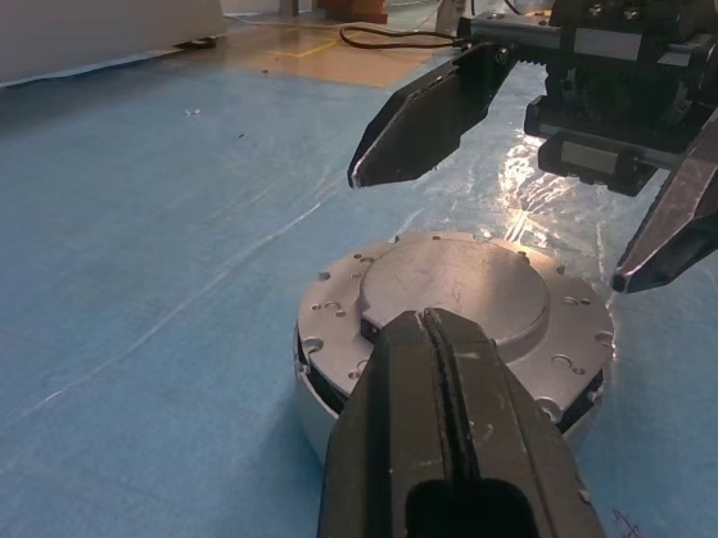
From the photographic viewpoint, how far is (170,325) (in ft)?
0.68

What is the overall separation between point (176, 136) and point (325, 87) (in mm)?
201

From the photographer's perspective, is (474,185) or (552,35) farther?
(474,185)

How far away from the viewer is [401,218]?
296 millimetres

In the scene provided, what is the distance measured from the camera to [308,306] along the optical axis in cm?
15.5

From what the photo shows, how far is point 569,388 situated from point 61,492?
0.14 m

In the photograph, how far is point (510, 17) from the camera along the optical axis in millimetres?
170

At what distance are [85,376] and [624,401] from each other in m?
0.20

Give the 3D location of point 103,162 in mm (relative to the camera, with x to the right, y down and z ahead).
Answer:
(-178, -75, 354)

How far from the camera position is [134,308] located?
0.22m

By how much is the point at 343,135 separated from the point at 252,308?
0.24 metres

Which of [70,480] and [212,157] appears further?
[212,157]

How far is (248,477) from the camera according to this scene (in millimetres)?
152

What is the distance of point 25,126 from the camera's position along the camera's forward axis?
0.41 metres

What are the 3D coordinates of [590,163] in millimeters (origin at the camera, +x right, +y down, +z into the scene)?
(76, -35, 166)

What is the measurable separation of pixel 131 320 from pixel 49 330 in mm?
31

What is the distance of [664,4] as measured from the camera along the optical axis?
0.13 meters

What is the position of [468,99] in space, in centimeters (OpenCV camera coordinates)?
(3.6, -5.6, 16.8)

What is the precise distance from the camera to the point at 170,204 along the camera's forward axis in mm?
301

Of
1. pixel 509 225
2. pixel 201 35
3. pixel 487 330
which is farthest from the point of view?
pixel 201 35

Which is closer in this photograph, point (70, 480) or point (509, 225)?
point (70, 480)

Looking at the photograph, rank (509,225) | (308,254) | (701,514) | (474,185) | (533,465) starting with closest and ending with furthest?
(533,465) < (701,514) < (308,254) < (509,225) < (474,185)

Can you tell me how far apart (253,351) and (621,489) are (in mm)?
137
